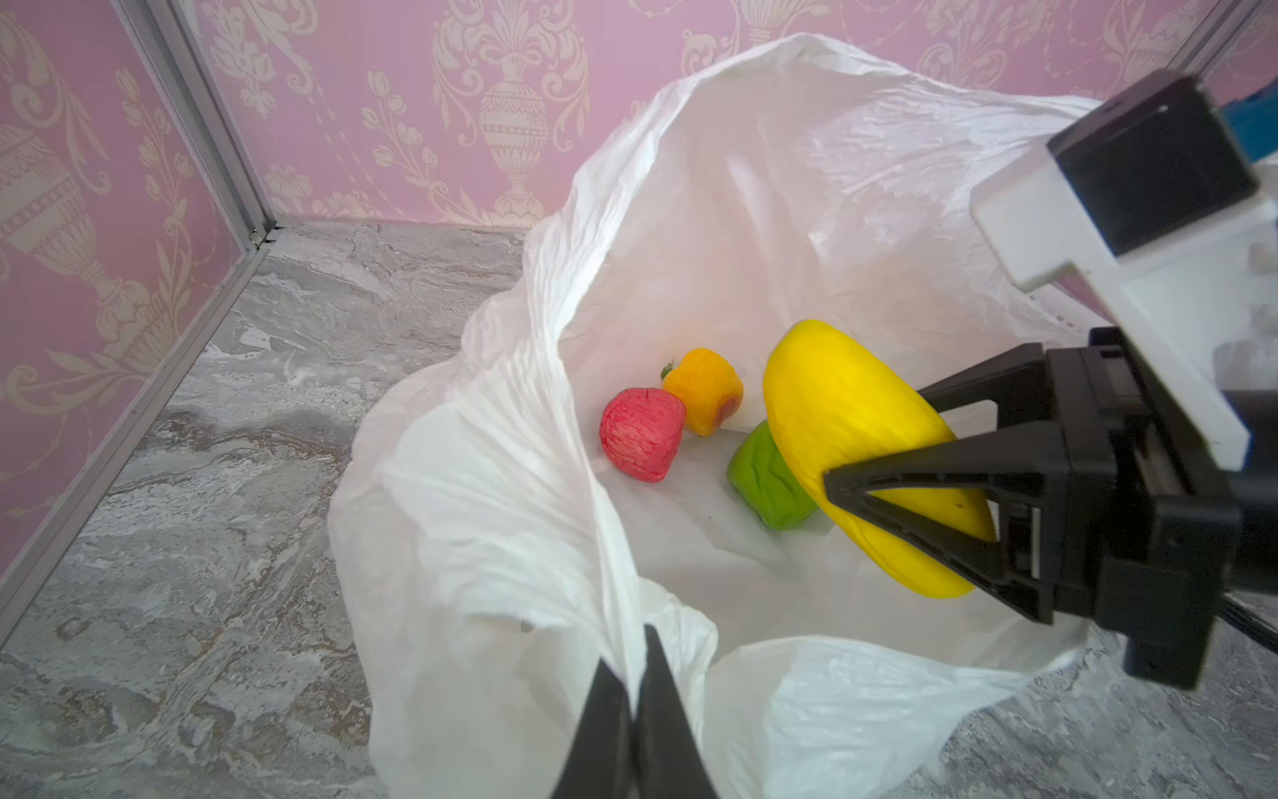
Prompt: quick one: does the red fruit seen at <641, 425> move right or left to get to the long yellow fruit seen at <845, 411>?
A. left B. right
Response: B

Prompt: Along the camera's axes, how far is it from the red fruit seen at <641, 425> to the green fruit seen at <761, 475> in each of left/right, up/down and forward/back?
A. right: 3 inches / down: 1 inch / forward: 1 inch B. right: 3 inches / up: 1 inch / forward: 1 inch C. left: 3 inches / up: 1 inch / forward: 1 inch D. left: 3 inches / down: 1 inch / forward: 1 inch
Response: A

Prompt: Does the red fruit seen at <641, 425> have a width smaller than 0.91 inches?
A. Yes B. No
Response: B

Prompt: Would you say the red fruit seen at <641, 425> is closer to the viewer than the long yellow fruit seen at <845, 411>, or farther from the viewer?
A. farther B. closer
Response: A

